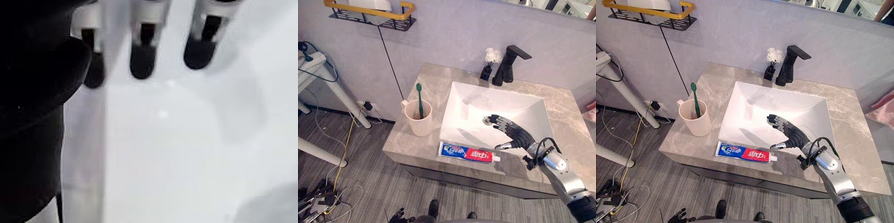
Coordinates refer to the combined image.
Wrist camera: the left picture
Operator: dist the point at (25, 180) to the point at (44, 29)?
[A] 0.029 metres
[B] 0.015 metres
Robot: A
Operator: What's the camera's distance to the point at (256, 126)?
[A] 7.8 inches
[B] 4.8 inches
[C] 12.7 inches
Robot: C
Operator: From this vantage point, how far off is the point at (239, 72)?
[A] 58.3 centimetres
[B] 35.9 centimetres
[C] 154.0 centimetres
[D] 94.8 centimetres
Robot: B
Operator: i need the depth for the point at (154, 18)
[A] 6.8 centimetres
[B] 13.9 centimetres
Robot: B
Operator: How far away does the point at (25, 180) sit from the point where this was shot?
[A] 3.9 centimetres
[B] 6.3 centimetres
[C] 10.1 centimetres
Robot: B
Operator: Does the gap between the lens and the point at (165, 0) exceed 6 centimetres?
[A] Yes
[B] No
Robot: A
